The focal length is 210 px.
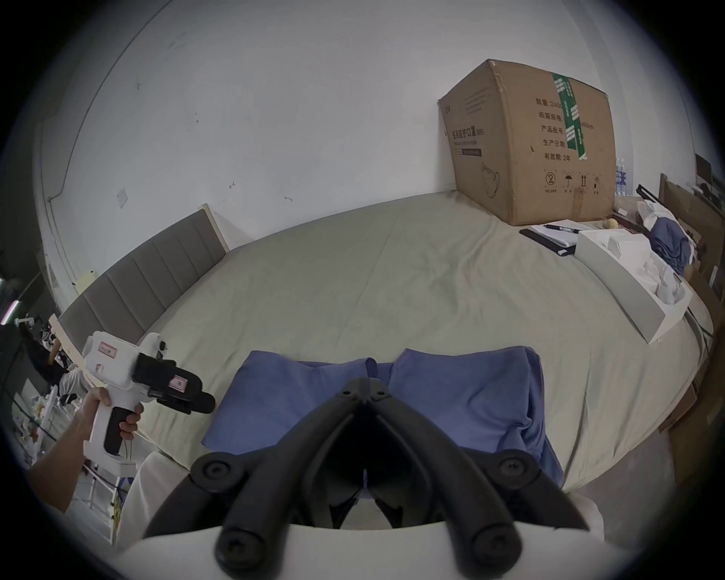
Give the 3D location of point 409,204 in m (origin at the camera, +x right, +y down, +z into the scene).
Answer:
(0.218, -0.394, 0.915)

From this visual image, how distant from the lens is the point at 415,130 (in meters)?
0.861

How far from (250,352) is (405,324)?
0.960 feet

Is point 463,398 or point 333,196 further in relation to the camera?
point 333,196

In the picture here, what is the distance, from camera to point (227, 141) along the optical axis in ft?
2.959

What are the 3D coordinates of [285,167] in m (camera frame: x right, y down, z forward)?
(-0.423, -0.676, 1.014)

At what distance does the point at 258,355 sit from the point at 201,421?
162 millimetres

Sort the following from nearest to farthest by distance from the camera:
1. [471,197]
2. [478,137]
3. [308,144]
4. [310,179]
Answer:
[478,137] → [471,197] → [308,144] → [310,179]

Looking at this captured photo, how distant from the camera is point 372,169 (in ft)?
3.290

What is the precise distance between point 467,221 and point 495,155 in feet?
0.778

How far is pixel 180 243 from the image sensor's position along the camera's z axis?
904mm

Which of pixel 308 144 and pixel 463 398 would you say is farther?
pixel 308 144

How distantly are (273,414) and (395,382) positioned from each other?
0.159 meters

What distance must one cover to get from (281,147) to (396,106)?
63.8 cm

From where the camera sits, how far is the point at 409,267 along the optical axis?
463 millimetres

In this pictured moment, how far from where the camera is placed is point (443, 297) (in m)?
0.356

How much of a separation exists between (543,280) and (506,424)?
30.2 cm

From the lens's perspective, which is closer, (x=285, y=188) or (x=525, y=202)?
(x=525, y=202)

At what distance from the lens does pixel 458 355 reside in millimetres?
258

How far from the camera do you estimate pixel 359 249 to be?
2.020 ft

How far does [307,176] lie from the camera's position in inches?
40.99

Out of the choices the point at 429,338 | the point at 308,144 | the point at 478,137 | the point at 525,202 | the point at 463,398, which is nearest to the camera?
the point at 463,398

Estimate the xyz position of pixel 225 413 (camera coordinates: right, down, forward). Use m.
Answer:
(-0.187, 0.169, 0.226)
